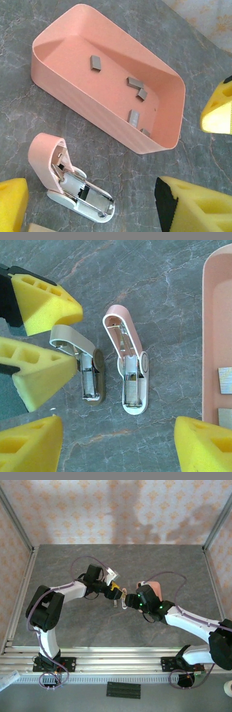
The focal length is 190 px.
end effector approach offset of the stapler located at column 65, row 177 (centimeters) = 5.1
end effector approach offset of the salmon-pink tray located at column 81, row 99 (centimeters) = 10.6
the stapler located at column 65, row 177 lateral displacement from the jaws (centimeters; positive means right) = -2.1
